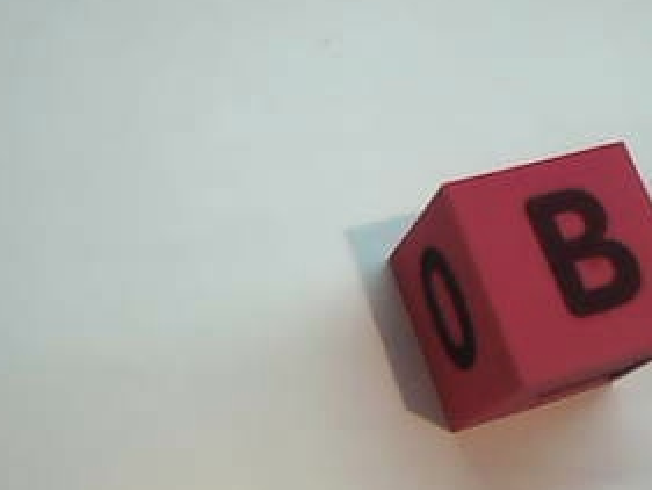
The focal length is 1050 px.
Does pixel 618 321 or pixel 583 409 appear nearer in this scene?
pixel 618 321

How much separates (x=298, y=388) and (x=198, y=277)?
0.128 ft

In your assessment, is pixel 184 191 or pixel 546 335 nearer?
pixel 546 335

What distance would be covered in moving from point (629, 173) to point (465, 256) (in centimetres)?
4.9

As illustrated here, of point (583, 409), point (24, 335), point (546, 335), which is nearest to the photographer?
point (546, 335)

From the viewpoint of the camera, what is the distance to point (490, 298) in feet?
0.768

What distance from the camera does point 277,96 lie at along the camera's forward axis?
301 mm

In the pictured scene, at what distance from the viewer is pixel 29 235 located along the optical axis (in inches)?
10.67

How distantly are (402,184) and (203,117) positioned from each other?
59mm

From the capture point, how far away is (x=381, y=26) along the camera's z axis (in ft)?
1.041

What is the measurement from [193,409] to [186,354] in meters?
0.014

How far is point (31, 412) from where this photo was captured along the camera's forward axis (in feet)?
0.836

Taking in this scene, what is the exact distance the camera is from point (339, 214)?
0.291 metres

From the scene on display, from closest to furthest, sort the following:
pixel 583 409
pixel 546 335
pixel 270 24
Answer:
1. pixel 546 335
2. pixel 583 409
3. pixel 270 24

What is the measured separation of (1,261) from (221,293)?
55 mm

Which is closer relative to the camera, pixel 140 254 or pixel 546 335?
pixel 546 335

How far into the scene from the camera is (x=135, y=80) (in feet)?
0.962

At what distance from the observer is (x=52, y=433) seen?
0.254m

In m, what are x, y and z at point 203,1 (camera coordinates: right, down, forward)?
(-0.036, -0.071, 0.308)

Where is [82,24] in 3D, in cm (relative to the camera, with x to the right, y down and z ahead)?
(-6.8, -6.2, 29.7)

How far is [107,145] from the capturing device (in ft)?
0.933

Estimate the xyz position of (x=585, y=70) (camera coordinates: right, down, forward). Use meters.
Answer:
(0.082, -0.055, 0.327)

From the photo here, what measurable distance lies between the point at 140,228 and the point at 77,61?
5.3 centimetres
